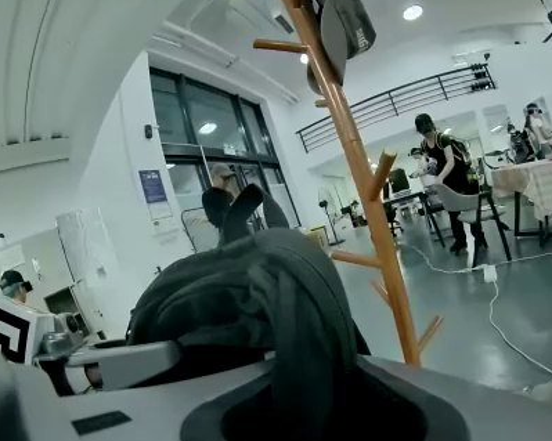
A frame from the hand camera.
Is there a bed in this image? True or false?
false

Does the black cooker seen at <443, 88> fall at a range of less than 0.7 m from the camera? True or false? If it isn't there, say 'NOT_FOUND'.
NOT_FOUND

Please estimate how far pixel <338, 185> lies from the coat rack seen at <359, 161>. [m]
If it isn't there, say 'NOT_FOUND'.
6.24 m

